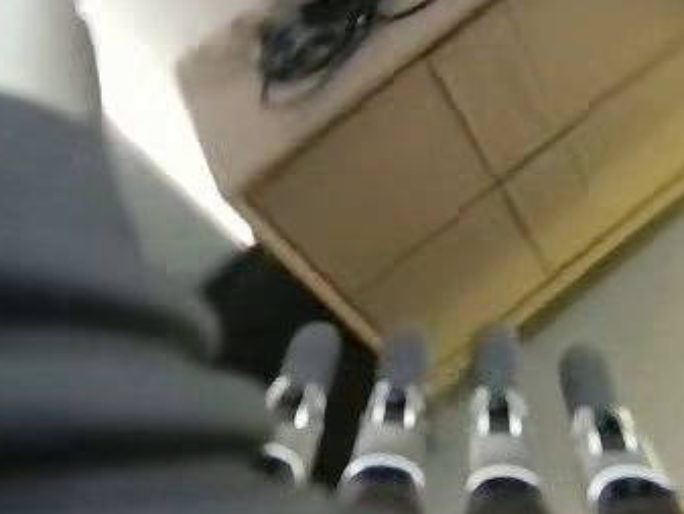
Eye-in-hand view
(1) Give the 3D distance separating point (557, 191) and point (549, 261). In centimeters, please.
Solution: 7.7 centimeters
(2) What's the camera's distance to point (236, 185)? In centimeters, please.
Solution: 47.8 centimeters
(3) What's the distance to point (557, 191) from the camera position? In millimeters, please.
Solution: 571 millimeters
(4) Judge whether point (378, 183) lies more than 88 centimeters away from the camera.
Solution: no
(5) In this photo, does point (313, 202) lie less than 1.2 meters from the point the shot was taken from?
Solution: yes
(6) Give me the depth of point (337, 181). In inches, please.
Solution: 19.5 inches
